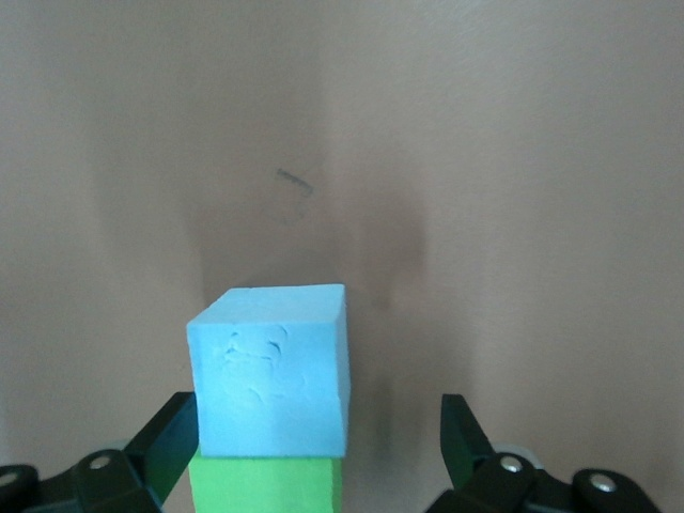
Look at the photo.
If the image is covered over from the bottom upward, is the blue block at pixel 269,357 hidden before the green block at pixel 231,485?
no
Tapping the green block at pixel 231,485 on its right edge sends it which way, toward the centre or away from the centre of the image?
away from the centre
